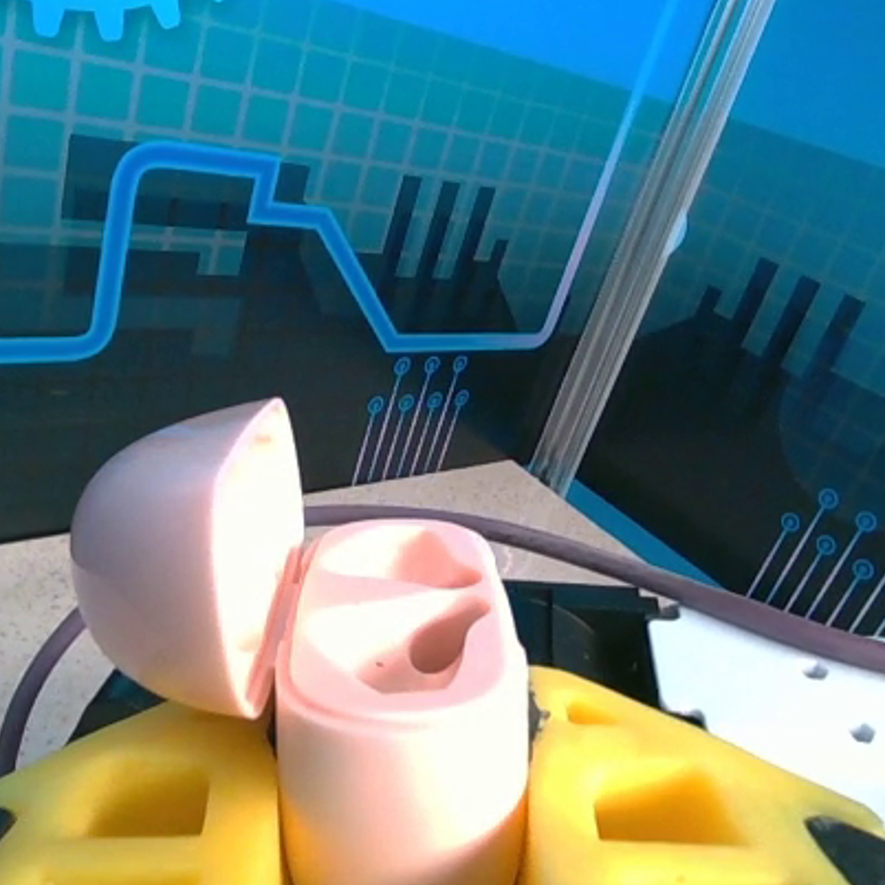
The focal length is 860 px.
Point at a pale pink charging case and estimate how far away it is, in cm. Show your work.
Location: (377, 626)
Edges: (164, 429), (514, 879)
Size in pixels = √((514 - 164)² + (879 - 429)²) = 570 px
Physical size ≈ 4.7 cm
Distance from the camera = focal length · physical size / size in pixels = 860 · 4.7 / 570 = 7.1 cm
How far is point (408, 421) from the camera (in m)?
0.825
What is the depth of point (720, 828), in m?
0.064
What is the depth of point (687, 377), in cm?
87.5
